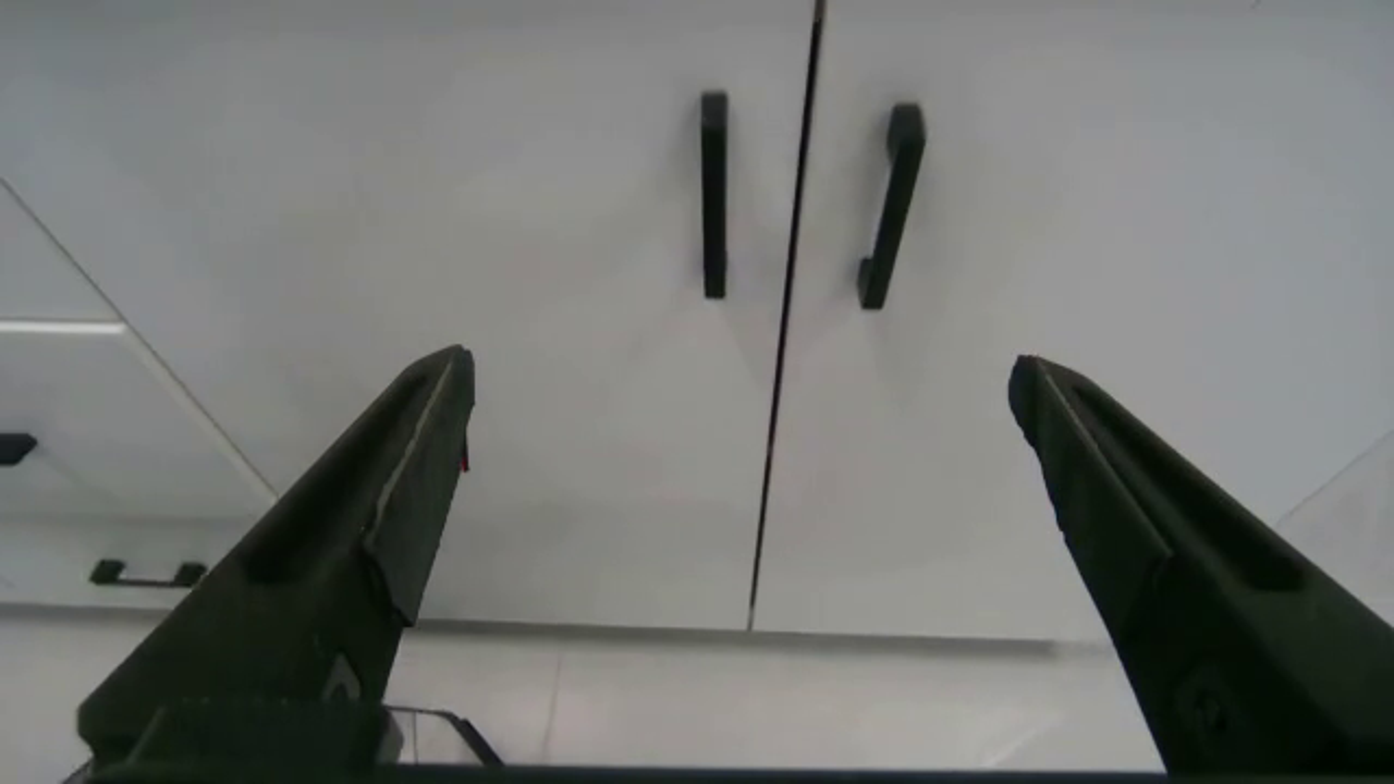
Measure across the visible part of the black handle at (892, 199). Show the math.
Real span ≈ 9.9 cm
Opposite edges: (871, 307), (912, 104)
Apparent span = √((912 − 871)² + (307 − 104)²) = 207 px
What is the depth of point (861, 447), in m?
0.465
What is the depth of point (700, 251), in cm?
35.9
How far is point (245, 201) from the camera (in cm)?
36.2
